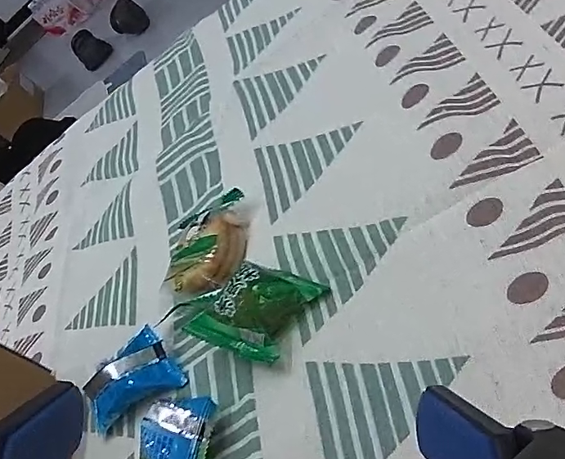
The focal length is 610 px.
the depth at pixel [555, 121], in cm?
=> 26.7
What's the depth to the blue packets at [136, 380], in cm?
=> 32.0
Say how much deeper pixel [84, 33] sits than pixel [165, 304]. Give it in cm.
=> 159.6
